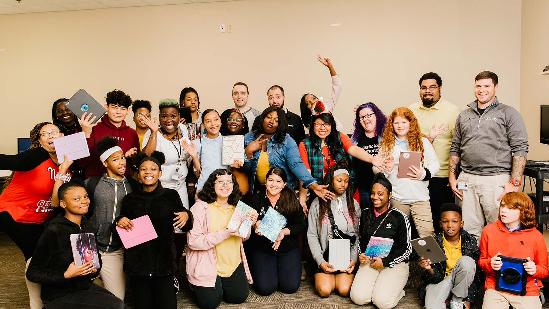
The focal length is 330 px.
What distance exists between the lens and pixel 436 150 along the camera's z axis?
3596mm

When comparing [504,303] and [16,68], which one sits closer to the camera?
[504,303]

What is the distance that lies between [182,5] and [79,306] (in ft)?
15.8

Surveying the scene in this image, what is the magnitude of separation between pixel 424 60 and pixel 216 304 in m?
4.45

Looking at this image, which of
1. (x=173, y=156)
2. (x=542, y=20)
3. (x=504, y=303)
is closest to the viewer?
(x=504, y=303)

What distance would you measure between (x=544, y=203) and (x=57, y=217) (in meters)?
3.93

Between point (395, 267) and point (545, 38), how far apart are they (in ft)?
11.6

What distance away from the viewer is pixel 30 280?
2.13 m

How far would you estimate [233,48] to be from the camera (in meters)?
5.44

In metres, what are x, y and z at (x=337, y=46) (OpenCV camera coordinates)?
(1.00, -1.70, 5.15)

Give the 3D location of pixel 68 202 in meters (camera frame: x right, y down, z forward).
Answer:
(-1.49, 0.34, 2.37)

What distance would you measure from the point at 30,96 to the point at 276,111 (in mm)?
5301

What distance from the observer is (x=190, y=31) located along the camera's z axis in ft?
18.1

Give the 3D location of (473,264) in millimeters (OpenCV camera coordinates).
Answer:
(1586, 877, 2604)

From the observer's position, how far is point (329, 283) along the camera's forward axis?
9.75 feet

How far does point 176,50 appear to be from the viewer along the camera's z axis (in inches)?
220

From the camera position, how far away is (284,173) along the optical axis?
3051mm

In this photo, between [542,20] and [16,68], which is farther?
[16,68]

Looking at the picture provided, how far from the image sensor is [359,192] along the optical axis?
3.43 meters

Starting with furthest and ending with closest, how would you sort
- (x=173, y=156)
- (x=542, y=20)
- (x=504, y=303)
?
1. (x=542, y=20)
2. (x=173, y=156)
3. (x=504, y=303)

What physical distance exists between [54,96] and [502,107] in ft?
22.4

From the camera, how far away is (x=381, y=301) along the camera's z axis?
2695mm

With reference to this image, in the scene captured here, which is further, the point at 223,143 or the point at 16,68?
the point at 16,68
